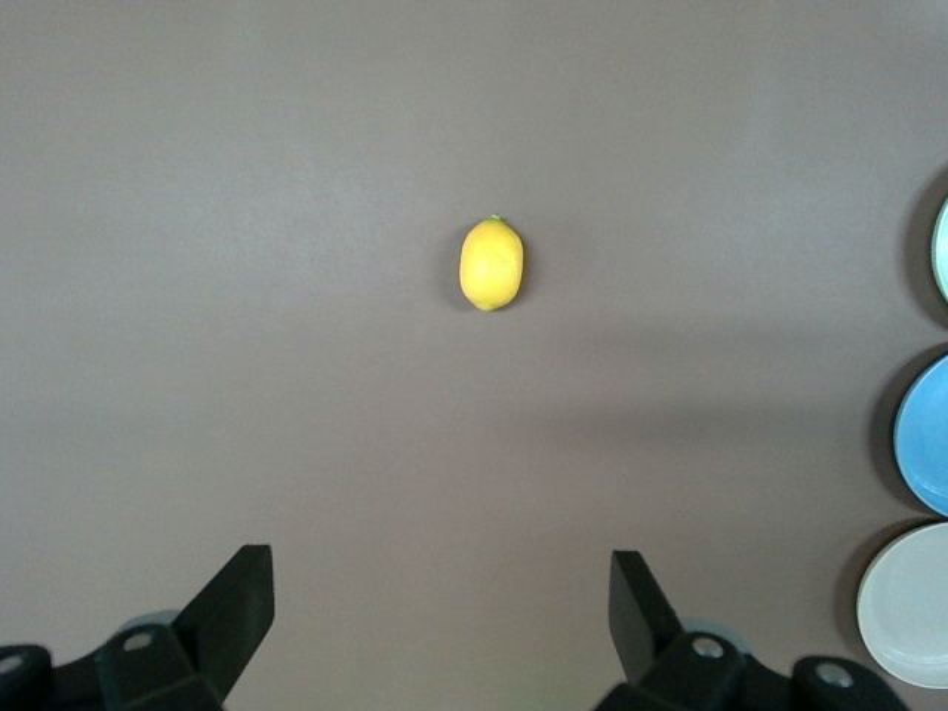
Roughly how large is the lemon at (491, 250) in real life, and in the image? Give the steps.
Actual size ≈ 8.7 cm
Opposite edges: (491, 218), (491, 310)
Size in the image = 310 − 218 = 92 px
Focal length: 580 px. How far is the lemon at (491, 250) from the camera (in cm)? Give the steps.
Distance from the camera = focal length × actual size / size in the image = 580 × 8.7 / 92 = 54.8 cm
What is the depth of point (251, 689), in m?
0.677
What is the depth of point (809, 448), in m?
0.622
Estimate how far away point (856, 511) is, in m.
0.632
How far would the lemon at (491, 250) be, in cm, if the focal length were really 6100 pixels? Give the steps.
Distance from the camera = focal length × actual size / size in the image = 6100 × 8.7 / 92 = 576.8 cm
